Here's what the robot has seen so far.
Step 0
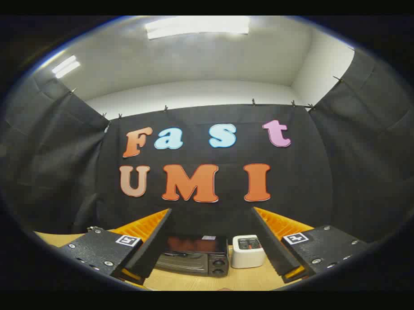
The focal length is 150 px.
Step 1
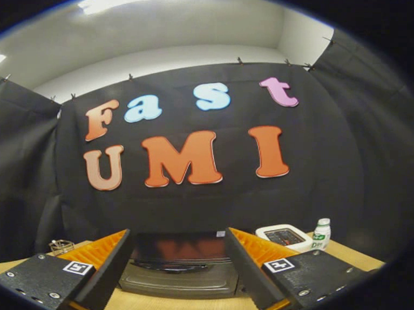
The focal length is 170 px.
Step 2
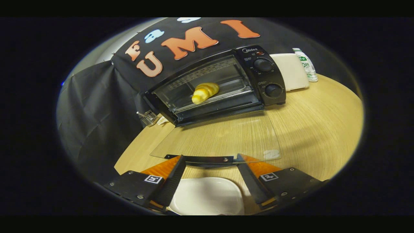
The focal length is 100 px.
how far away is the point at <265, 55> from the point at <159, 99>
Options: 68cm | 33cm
33cm
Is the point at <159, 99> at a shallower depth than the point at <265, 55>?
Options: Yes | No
No
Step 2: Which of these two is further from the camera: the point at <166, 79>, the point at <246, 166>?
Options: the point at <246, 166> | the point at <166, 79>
the point at <166, 79>
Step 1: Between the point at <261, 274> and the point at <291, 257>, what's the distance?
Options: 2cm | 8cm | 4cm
2cm
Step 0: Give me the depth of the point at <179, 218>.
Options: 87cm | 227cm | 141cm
87cm
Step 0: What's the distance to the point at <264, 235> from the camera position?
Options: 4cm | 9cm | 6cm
9cm
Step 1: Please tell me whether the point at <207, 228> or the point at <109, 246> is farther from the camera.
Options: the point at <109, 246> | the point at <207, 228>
the point at <207, 228>
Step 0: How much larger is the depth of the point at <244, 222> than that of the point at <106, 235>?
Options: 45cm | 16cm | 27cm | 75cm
75cm
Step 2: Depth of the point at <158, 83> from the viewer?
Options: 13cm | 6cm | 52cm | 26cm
26cm
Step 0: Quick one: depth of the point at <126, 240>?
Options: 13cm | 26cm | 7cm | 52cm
7cm
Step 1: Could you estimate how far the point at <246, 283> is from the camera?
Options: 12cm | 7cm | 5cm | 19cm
7cm
